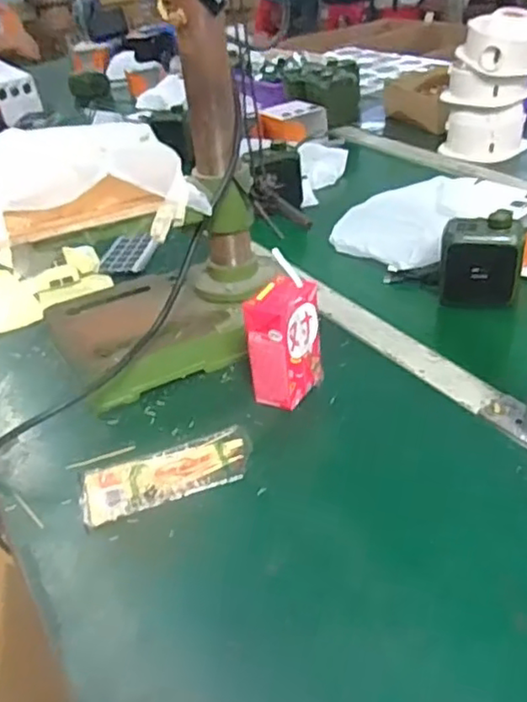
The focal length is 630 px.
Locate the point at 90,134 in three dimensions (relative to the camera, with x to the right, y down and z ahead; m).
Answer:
(-0.161, -0.199, 0.630)

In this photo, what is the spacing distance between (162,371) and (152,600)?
0.879ft

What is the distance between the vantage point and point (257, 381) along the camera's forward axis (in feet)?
1.991

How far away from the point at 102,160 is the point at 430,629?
1.529ft

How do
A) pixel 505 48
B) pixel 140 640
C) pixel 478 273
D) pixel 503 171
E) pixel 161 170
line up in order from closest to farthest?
pixel 140 640, pixel 161 170, pixel 478 273, pixel 505 48, pixel 503 171

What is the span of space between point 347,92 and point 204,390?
102.6cm

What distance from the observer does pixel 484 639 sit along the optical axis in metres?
0.399

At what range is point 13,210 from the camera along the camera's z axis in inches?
21.50

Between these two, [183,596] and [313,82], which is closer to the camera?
[183,596]

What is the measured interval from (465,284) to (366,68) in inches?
49.52

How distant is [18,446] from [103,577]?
0.640 ft

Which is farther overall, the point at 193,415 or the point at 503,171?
the point at 503,171

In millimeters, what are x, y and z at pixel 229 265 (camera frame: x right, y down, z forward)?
(-37, -93, 733)

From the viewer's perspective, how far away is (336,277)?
1048mm

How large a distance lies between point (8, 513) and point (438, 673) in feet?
1.190

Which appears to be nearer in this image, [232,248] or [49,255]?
[49,255]

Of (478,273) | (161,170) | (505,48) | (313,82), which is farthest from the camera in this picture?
(313,82)

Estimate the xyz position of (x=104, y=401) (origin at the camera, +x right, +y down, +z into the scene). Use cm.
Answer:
(-15.6, 5.1, 63.3)

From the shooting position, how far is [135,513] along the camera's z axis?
1.664 ft

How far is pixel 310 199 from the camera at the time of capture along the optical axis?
1.096 metres

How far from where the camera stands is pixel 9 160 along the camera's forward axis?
0.600 meters

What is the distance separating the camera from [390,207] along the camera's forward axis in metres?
0.860

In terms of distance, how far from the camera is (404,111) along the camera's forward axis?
141.6 cm
